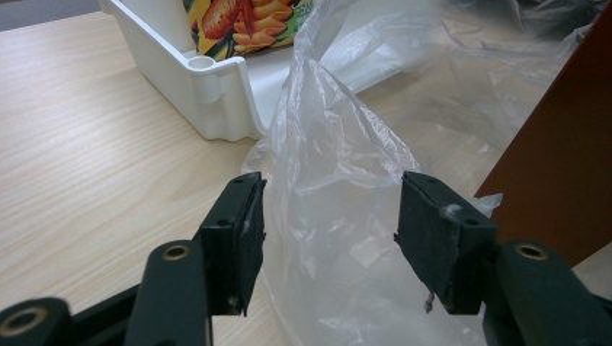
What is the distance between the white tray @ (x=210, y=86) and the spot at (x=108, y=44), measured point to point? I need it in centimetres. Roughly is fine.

Roughly 25 centimeters in a straight line.

